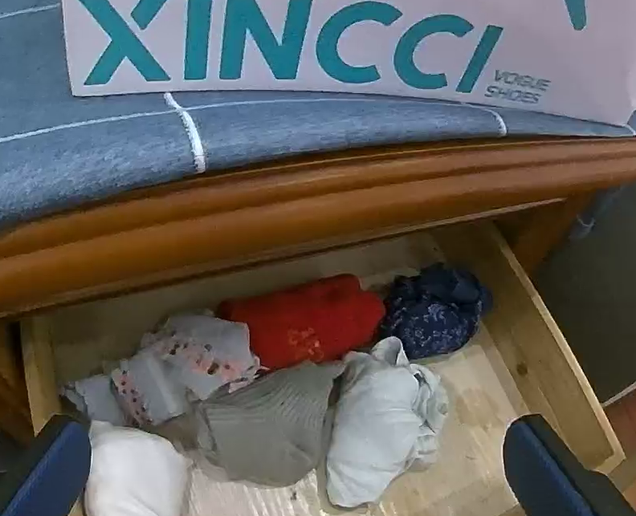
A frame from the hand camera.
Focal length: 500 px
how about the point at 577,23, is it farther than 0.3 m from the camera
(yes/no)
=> No.
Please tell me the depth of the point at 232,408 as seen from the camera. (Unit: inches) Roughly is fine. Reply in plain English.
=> The camera sees the point at 232,408 at a depth of 12 in.
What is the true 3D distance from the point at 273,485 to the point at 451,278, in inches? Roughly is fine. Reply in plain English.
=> Straight-line distance, the point at 273,485 to the point at 451,278: 8 in.
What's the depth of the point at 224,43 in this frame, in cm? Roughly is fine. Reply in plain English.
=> The z-distance from the camera to the point at 224,43 is 17 cm.
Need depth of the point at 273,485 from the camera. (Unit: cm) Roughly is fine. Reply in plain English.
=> In this image, the depth of the point at 273,485 is roughly 31 cm.
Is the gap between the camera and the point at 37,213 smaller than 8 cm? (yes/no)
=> No.
